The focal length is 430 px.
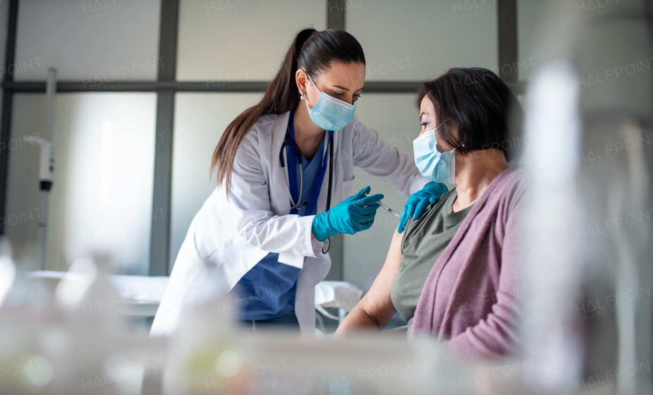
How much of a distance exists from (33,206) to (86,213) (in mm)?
466

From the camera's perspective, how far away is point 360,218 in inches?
48.3

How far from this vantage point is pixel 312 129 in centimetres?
148

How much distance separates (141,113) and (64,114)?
2.02 feet

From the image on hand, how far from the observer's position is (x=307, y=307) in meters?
1.49

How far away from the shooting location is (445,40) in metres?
3.16

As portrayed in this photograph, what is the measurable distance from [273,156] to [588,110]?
39.4 inches

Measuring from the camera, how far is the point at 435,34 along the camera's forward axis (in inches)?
124

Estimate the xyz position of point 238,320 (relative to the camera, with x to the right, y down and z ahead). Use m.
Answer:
(-0.28, 0.39, 1.38)

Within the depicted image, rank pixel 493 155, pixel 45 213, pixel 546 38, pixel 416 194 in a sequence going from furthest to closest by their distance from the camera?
1. pixel 45 213
2. pixel 416 194
3. pixel 493 155
4. pixel 546 38

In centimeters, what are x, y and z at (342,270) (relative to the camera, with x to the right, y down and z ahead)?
(12, 53, 312)

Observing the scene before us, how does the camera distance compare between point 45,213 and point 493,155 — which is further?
point 45,213

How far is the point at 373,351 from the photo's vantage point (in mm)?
716

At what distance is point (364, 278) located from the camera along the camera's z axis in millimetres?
3119

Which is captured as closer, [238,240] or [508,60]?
[238,240]

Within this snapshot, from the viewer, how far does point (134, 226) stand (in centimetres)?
329

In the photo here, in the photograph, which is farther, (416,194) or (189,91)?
(189,91)

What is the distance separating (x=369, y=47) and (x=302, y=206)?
1.97m

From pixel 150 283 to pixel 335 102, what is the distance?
158 centimetres

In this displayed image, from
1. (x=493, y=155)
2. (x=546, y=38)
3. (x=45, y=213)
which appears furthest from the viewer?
(x=45, y=213)

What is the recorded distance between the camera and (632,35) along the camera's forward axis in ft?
1.72

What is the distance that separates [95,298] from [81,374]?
13 centimetres

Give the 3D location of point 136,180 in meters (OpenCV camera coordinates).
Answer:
(-1.46, -0.13, 3.31)
